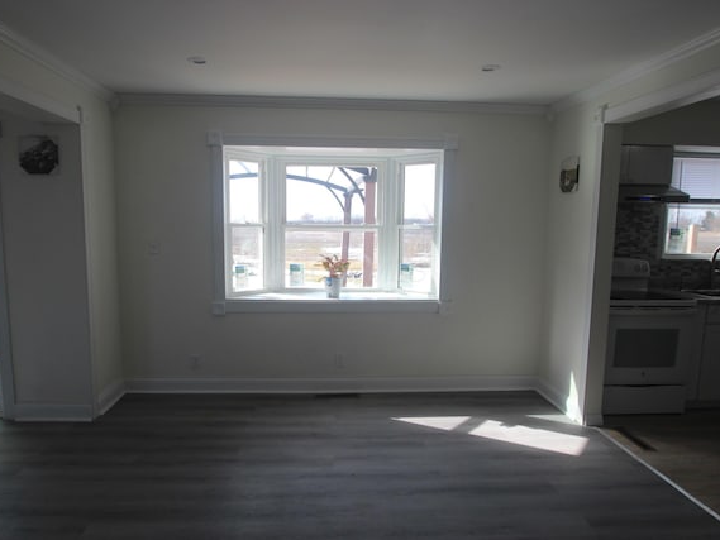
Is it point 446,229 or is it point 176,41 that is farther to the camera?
point 446,229

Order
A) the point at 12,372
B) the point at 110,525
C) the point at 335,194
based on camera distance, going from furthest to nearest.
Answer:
the point at 335,194 > the point at 12,372 > the point at 110,525

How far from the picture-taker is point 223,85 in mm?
3189

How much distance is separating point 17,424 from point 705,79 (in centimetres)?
489

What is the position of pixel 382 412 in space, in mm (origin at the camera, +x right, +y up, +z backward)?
(179, -1139, -3482)

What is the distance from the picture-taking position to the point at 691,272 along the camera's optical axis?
416 cm

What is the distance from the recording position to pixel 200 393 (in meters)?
3.76

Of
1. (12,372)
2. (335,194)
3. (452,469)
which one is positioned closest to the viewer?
(452,469)

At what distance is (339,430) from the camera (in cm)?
317

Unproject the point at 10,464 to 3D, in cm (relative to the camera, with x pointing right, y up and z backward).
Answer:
(-215, -120, -262)

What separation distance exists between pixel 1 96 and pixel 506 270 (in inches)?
147

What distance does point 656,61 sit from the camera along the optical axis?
264 cm

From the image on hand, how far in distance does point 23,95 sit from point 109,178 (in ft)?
3.54

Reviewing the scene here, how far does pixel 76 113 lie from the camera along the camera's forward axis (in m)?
2.95

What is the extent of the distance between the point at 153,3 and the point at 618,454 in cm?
369

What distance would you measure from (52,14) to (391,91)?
2.15 m

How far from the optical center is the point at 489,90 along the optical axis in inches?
130

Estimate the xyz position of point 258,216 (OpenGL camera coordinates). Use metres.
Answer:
(-0.95, 0.50, -4.04)

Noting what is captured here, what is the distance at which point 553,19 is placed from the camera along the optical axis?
2.12m

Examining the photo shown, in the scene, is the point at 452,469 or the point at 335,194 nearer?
the point at 452,469

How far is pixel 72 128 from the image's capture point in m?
2.99

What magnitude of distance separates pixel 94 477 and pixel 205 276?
1664 mm

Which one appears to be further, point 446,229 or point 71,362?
point 446,229
